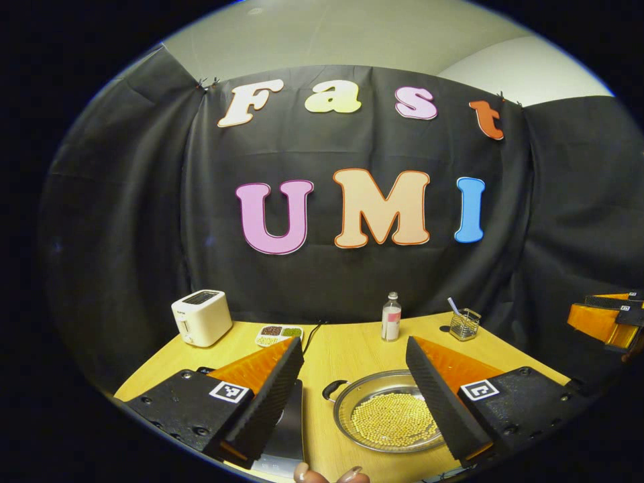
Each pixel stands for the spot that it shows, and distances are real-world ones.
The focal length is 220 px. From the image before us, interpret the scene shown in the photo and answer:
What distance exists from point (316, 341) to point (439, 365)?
2.026 ft

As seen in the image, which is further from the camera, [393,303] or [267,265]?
[267,265]

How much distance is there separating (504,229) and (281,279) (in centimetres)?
90.5

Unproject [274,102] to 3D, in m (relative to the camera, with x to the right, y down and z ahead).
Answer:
(-0.229, -0.658, 0.706)

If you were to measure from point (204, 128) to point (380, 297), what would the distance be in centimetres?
112.6

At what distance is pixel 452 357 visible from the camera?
0.094 m

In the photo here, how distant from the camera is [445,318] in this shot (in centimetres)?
67.2

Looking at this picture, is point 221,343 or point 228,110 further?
point 228,110

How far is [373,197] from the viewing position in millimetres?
690

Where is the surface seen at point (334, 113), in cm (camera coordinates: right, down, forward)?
(2.7, -55.4, 68.4)

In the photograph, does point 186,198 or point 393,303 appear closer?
point 393,303

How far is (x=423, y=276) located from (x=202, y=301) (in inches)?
30.66

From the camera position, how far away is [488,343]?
449 mm

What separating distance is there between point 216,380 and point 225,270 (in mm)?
802

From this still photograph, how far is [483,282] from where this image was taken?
0.669 meters

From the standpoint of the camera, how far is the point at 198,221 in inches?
30.63

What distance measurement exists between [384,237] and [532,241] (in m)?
0.659

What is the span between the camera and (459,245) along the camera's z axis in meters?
0.694

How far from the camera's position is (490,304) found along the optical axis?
0.688m

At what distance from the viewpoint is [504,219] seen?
61.8cm

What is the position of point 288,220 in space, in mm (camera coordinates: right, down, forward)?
(-118, -84, 742)
